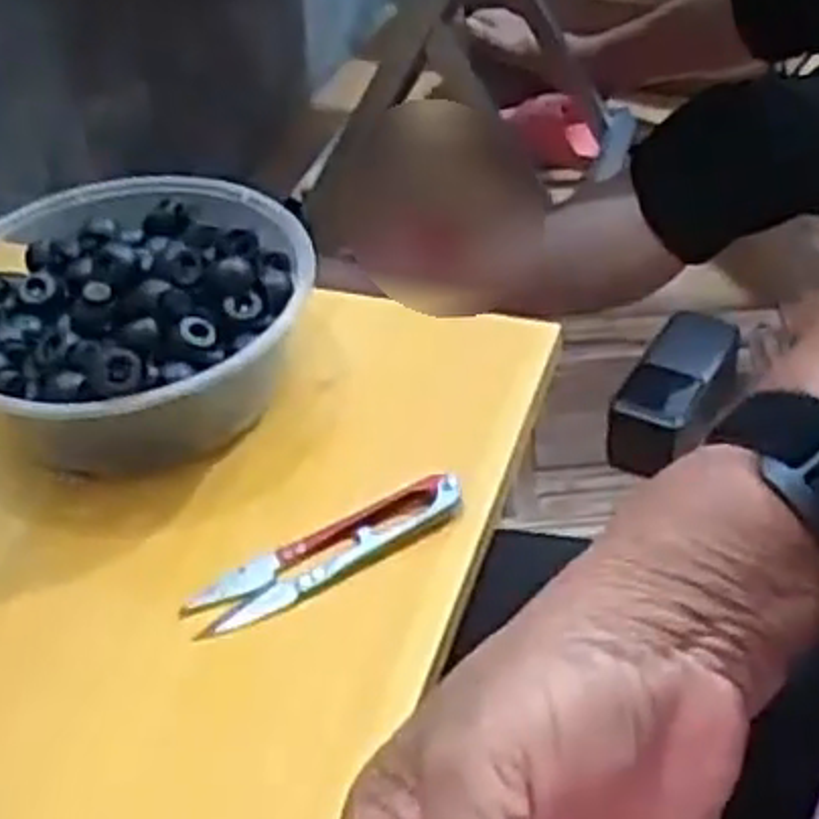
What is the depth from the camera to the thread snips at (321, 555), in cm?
44.8
